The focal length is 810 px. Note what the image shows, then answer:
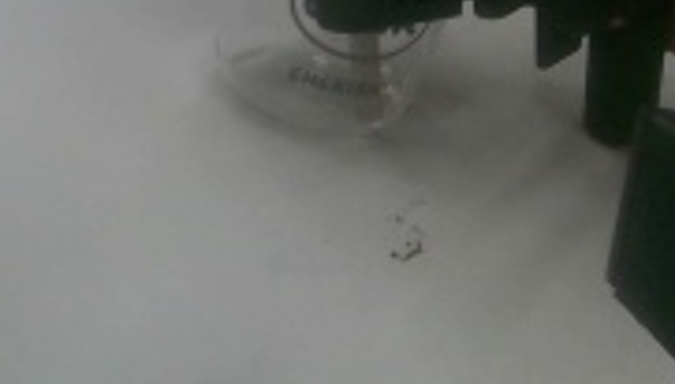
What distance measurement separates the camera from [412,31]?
25.0 centimetres

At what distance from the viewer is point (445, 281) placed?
23.9 centimetres

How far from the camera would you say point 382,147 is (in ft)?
0.918

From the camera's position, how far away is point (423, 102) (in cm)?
31.0

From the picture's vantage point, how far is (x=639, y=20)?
270 mm

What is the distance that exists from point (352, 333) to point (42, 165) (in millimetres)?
98

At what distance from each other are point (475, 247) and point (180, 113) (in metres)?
0.099

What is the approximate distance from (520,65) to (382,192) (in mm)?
121

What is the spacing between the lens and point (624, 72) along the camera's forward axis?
0.284 meters

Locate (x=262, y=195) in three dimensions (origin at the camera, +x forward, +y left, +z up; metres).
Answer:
(0.244, 0.023, -0.001)

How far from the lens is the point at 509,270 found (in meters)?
0.250

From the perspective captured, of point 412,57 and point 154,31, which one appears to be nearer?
point 412,57

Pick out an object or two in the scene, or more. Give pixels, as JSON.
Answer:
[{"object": "clear jar", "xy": [341, 42]}]

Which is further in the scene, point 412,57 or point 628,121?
point 628,121

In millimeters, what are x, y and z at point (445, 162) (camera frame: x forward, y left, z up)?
(284, -34, 11)

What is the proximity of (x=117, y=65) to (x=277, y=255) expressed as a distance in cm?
9.9

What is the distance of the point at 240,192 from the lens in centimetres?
24.3

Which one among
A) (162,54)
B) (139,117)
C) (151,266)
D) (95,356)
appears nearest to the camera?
(95,356)
